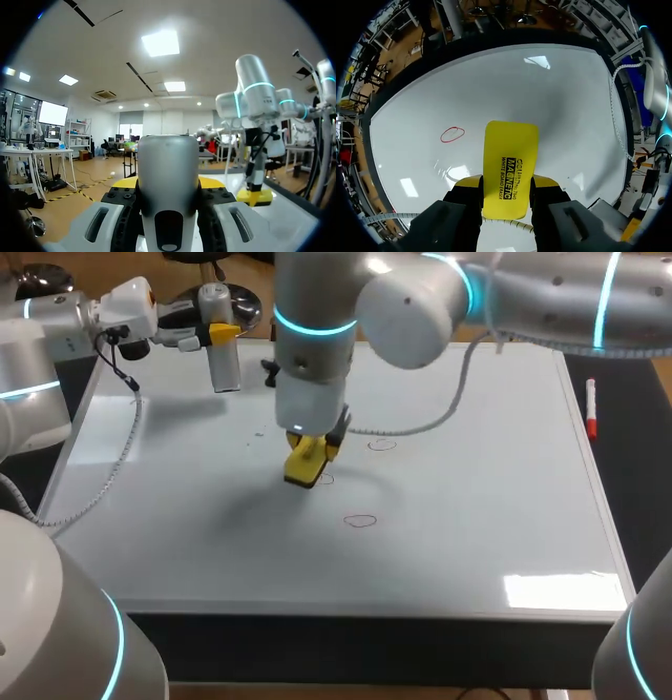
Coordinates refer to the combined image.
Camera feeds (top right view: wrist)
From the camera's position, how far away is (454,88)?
18.5 centimetres

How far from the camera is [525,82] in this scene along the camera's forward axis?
194mm

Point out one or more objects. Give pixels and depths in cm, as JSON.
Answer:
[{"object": "eraser", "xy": [509, 168], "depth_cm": 9.2}]

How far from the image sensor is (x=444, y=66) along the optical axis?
0.18 meters

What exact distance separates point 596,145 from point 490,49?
326 mm

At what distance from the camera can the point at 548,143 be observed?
19.1 cm

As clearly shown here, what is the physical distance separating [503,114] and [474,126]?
5.3 centimetres

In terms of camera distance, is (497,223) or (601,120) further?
(601,120)

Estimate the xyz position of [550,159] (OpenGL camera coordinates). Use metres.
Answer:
(0.080, -0.057, -0.190)

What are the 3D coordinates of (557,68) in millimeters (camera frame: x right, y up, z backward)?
(113, 135, -201)

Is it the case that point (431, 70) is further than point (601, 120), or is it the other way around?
point (601, 120)

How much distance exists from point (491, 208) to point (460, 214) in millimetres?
54

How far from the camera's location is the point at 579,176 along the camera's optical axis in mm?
192

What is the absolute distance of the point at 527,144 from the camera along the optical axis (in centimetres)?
9.4

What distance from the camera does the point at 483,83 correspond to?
0.619 feet

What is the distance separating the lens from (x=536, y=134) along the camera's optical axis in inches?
3.78

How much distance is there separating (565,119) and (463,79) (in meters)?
0.21
